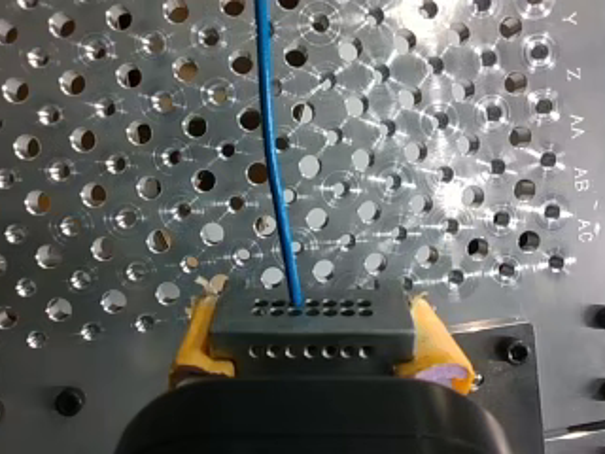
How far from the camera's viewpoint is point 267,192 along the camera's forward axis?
0.698ft

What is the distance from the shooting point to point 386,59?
0.692ft

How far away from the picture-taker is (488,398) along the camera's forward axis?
0.220 m

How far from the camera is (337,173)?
0.701ft

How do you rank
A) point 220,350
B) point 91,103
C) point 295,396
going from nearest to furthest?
point 295,396, point 220,350, point 91,103

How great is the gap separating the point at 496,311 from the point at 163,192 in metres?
0.136

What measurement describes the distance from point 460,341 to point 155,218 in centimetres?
12.4

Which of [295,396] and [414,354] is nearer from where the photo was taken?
[295,396]

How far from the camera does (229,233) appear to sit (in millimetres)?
213

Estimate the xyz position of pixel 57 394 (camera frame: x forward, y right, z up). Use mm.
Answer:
(214, -92, -63)

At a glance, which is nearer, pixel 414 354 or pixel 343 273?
pixel 414 354

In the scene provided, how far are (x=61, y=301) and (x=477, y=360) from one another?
15.9cm

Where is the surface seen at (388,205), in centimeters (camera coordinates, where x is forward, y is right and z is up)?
(21.6, 3.3, 0.8)

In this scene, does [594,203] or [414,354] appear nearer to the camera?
[414,354]

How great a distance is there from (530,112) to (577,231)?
0.050 metres

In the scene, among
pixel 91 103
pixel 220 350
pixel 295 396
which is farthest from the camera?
pixel 91 103

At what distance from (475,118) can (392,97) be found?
3.2cm

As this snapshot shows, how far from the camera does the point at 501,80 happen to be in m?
0.214

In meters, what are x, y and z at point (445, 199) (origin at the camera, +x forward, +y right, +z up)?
(0.217, 0.054, 0.010)

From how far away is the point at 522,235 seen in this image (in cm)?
22.5

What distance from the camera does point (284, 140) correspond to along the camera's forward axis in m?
0.214

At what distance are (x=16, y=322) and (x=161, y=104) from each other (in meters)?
0.097

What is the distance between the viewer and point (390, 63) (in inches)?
8.31
